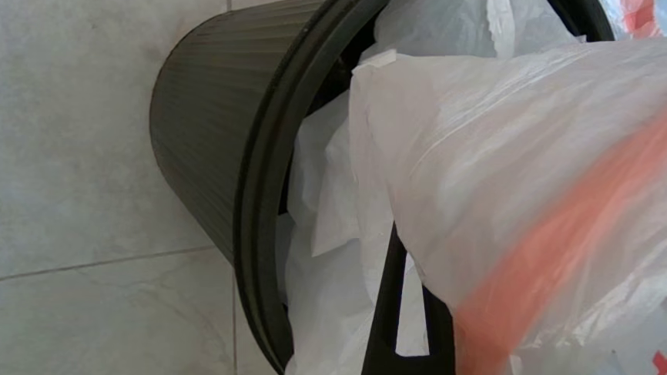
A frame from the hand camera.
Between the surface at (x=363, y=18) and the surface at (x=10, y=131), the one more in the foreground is the surface at (x=363, y=18).
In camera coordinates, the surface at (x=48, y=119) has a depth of 38.1 centimetres.
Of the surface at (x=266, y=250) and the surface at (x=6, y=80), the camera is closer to the surface at (x=266, y=250).
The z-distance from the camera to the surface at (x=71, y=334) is 41.7 centimetres.
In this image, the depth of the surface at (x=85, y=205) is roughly 40.3 centimetres.
